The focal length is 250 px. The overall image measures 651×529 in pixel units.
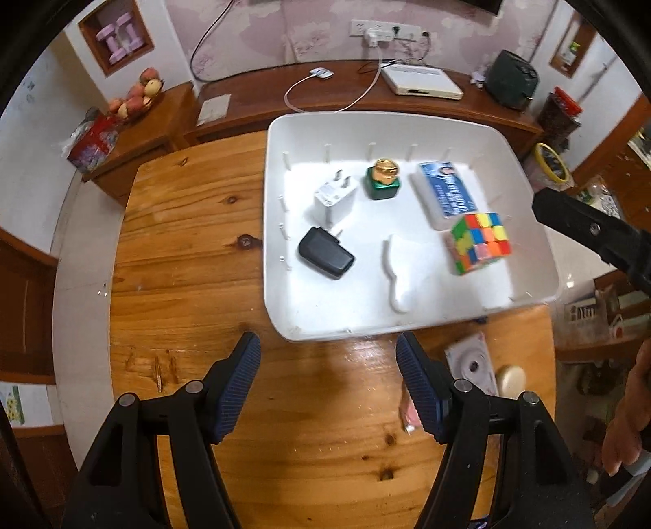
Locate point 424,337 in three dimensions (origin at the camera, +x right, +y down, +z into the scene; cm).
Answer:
(10.8, 7.2, 25.4)

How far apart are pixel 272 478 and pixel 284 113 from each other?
0.970 meters

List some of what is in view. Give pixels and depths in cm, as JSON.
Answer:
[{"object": "wooden bench", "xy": [183, 264], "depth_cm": 27.8}, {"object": "black charger", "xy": [325, 252], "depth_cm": 25.6}, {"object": "white plastic tray", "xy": [528, 228], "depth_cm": 22.9}]

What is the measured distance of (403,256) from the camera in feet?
0.843

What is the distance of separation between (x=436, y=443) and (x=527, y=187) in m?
0.322

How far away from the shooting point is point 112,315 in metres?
0.257

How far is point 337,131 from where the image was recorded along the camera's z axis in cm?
26.5

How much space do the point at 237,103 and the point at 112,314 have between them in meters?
0.878

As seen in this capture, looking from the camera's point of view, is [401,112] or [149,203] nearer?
[149,203]

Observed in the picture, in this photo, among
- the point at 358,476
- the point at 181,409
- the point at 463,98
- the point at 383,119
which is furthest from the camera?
the point at 463,98

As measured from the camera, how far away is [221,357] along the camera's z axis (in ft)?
0.813

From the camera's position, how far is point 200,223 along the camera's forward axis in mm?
294

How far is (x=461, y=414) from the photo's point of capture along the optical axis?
0.061 metres

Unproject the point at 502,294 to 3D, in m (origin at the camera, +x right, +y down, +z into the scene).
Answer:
(0.227, 0.028, 0.264)

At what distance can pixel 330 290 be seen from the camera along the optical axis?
26.7cm

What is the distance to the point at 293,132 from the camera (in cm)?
25.9

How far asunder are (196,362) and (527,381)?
1.381 feet

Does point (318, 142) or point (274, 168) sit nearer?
point (274, 168)
